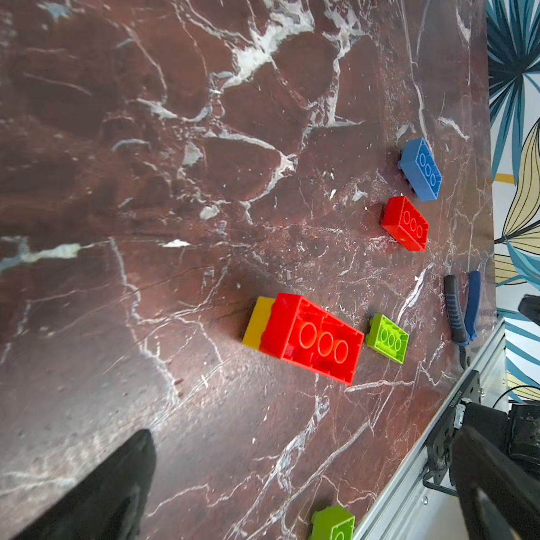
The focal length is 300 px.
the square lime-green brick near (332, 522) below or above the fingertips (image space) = below
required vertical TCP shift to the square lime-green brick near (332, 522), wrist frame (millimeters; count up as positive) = -196
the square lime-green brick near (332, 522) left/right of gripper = right
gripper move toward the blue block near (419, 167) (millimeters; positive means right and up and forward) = [125, 32, 277]
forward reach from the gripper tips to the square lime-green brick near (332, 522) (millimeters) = 71
